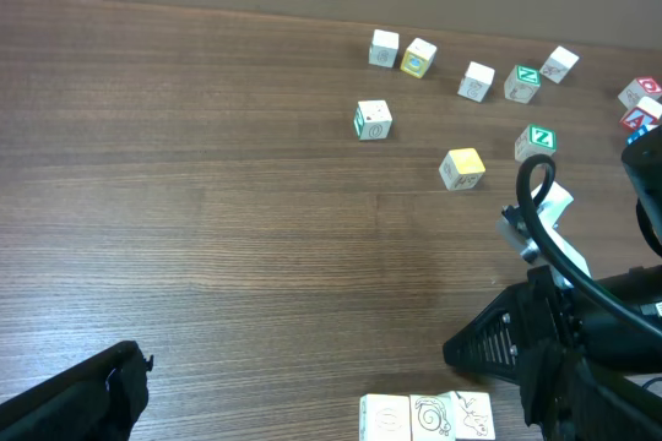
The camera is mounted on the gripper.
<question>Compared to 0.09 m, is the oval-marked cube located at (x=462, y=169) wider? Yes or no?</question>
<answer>No.</answer>
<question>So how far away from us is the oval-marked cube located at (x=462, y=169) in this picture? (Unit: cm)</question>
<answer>39.0</answer>
